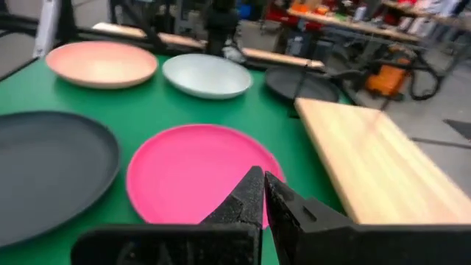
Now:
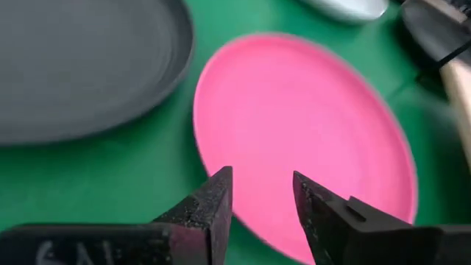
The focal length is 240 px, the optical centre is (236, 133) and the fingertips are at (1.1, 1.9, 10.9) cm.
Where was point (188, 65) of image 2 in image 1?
[119, 163]
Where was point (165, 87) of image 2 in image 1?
[107, 180]
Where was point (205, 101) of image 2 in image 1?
[134, 180]
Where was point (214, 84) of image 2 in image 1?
[139, 168]
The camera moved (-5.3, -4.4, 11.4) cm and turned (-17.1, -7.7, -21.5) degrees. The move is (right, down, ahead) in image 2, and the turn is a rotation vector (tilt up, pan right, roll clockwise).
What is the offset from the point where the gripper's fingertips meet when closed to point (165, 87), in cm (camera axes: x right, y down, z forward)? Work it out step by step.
Same point in image 1: (107, 180)
Lens distortion: small, but the point shifts too little to triangulate reliably
Estimated depth ≈ 16.1 cm
Right of the camera = (x − centre x) × depth / focal length = (165 − 236) × 16.1 / 240 = -4.8 cm
Down from the camera = (y − centre y) × depth / focal length = (87 − 133) × 16.1 / 240 = -3.1 cm
Offset = (right, down, depth) − fingertips = (-4.8, -3.1, 16.1) − (1.1, 1.9, 10.9) = (-5.9, -5.0, 5.2) cm
Would the fingertips close on that exact spot? no
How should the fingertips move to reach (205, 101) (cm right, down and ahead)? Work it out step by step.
Same point in image 1: (134, 180)
Lens distortion: small
Corrected for the turn = (134, 180) rotated by (17.1, 7.7, 21.5) degrees = (173, 76)
Shift in x = 173 − 205 = -32 px
Pixels from centre = 173 − 236 = -63 px
Depth = (focal length × move right − pixels from centre × move ahead) / shift = (240 × (-5.3) − (-63) × 11.4) / (-32) = (-1272 − (-718.2)) / (-32) = -553.8 / (-32) = 17.3 cm
Right of the camera = (x − centre x) × depth / focal length = (205 − 236) × 17.3 / 240 = -2.2 cm
Down from the camera = (y − centre y) × depth / focal length = (101 − 133) × 17.3 / 240 = -2.3 cm
Offset = (right, down, depth) − fingertips = (-2.2, -2.3, 17.3) − (1.1, 1.9, 10.9) = (-3.3, -4.2, 6.4) cm
Would the fingertips close on that exact spot? no
